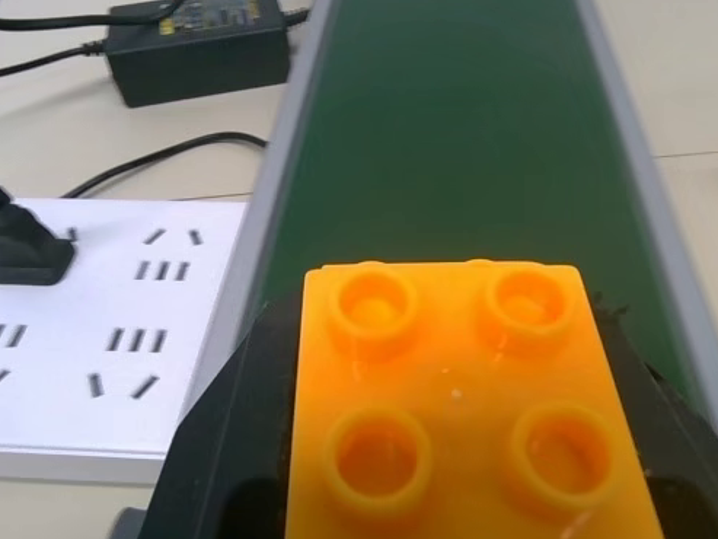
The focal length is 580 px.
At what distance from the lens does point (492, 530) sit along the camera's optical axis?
57mm

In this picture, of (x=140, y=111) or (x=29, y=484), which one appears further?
(x=140, y=111)

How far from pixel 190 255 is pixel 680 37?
1.028 feet

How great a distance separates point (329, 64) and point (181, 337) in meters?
0.105

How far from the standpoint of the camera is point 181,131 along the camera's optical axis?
0.301m

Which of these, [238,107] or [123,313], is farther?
[238,107]

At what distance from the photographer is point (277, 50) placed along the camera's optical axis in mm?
307

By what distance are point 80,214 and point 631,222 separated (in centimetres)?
19.1

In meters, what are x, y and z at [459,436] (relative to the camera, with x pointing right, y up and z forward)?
(0.011, -0.018, 0.062)

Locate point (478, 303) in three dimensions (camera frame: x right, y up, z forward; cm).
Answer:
(1.5, -0.4, 7.2)

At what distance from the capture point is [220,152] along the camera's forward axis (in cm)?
28.8

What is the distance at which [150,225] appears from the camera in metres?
0.217

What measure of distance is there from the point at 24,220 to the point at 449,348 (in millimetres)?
169

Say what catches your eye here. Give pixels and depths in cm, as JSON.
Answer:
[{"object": "block", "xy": [466, 442], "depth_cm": 6.2}, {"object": "white power strip", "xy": [34, 332], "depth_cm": 18.8}]

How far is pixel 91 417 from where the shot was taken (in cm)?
17.0

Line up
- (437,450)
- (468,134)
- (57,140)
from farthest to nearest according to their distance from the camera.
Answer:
(57,140) → (468,134) → (437,450)

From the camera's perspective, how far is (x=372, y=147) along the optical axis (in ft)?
0.562

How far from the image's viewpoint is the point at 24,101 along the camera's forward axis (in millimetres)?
325
